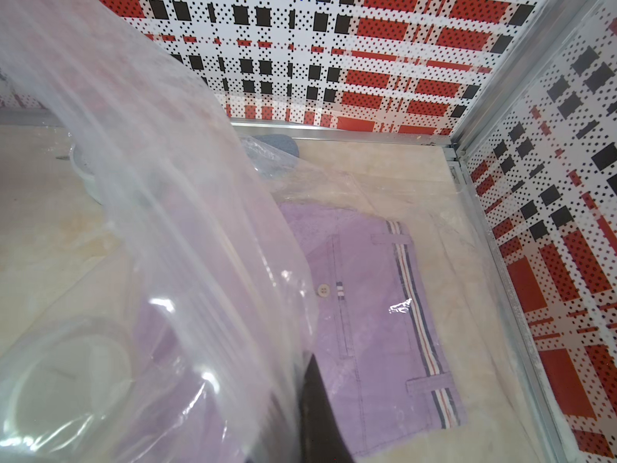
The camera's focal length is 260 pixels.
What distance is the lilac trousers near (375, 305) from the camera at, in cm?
32.0
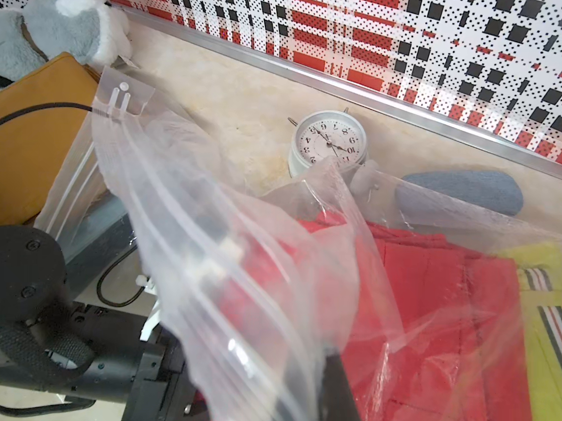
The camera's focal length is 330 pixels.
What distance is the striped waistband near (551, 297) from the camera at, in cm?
31.7
